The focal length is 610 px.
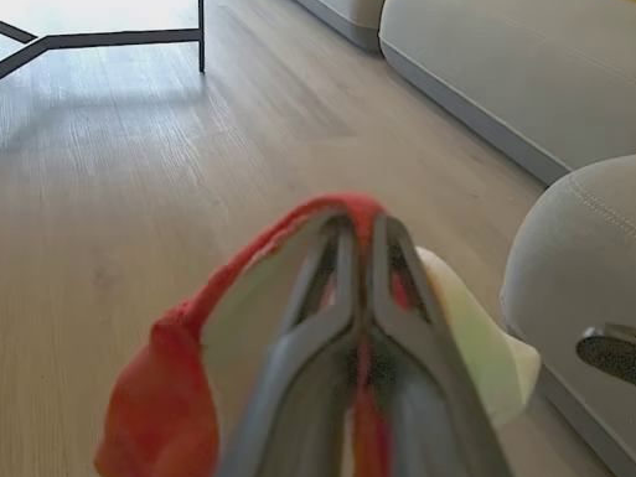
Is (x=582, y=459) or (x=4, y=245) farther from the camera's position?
(x=4, y=245)

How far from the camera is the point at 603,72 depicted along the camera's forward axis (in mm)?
1101

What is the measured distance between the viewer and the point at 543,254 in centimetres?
74.5

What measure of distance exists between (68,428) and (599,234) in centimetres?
68.0

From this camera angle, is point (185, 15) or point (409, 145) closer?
point (409, 145)

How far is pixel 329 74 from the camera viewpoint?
1.800 meters

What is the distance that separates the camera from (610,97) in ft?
3.541

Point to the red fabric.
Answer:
(158,425)

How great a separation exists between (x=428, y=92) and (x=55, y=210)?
0.989 m

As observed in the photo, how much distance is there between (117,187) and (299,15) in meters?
1.302

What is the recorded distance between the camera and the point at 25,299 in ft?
3.230

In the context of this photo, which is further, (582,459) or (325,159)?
(325,159)

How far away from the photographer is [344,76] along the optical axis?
1811 mm

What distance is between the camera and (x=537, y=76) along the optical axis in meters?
1.241

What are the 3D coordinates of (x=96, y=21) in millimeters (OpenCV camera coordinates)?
(-711, -696, 1943)

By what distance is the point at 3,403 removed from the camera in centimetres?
83.5

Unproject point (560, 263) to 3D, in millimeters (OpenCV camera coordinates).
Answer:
(291, 31, 714)

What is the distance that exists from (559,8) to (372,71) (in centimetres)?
67.0
